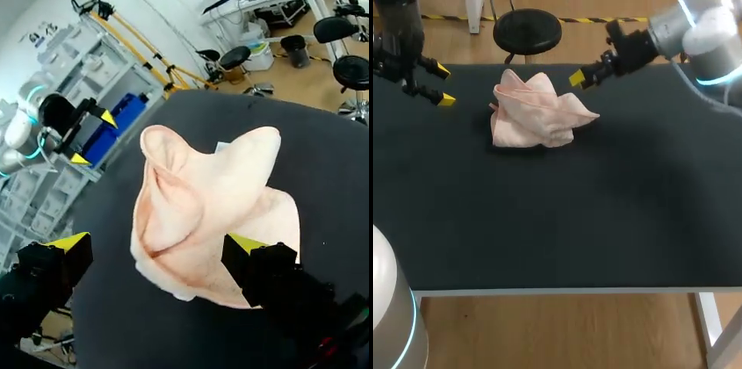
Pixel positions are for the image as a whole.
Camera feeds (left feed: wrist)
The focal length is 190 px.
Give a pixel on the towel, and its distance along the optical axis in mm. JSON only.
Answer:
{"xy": [203, 212], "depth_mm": 193}

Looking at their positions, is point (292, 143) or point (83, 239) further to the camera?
point (292, 143)

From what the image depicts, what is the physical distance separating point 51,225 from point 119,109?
1.674 m

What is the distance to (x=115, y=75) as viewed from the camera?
1.450 meters

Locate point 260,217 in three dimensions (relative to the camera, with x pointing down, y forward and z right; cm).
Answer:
(3.5, 18.2, 8.1)

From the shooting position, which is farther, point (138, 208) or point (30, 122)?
point (30, 122)

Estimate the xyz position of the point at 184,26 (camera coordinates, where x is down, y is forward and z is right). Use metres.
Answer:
(-2.076, 1.803, 0.082)

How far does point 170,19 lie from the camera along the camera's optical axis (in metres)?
1.689

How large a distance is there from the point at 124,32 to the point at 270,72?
1727 mm

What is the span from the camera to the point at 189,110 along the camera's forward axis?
49.5 cm

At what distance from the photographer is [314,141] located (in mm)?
206

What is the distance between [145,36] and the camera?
170.9cm

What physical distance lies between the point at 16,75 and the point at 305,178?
9.109 ft

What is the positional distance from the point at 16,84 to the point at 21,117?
2.141 meters

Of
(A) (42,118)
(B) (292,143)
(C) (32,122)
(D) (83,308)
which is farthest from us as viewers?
(C) (32,122)

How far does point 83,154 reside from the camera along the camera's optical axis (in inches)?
70.48

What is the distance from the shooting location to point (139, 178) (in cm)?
47.8

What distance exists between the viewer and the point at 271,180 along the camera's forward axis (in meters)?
0.231
